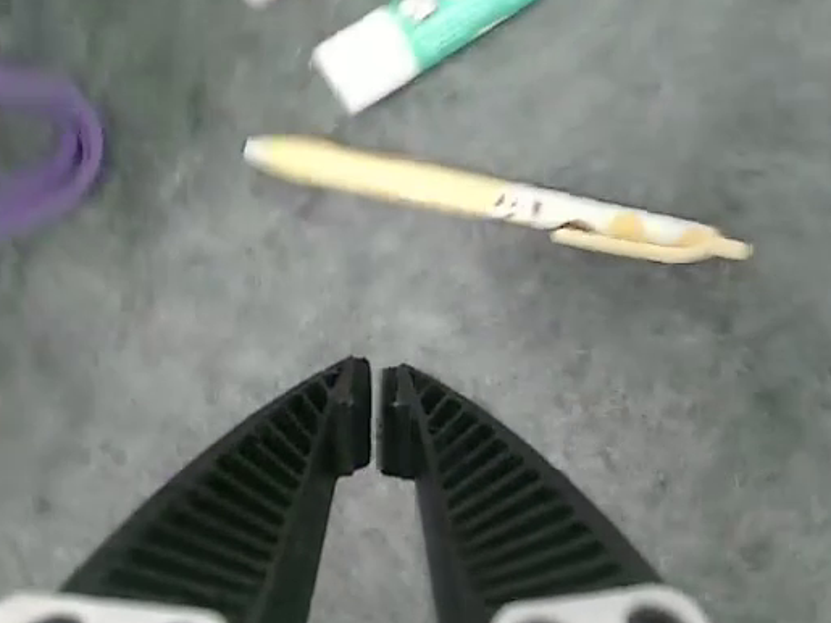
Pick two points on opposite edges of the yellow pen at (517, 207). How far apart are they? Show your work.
Real size ~ 15.8 cm
Edge pixels: (244, 147), (746, 259)
Apparent size = sqrt((746 - 244)**2 + (259 - 147)**2) = 514 px
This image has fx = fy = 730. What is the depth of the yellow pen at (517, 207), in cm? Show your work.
Distance from the camera = focal length * real size / apparent size = 730 * 15.8 / 514 = 22.4 cm
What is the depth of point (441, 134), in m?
0.217
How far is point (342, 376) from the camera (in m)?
0.127
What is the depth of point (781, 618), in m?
0.233
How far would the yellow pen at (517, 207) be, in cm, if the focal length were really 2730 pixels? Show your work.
Distance from the camera = focal length * real size / apparent size = 2730 * 15.8 / 514 = 83.9 cm
